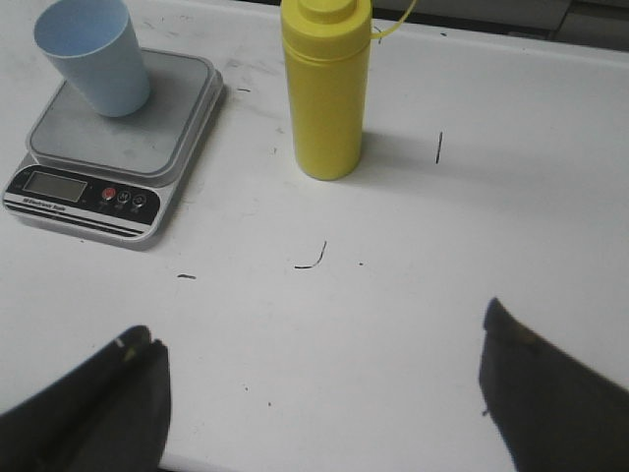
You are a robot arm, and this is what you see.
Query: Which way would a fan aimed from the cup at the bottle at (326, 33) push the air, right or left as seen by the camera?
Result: right
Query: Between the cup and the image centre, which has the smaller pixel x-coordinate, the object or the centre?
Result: the object
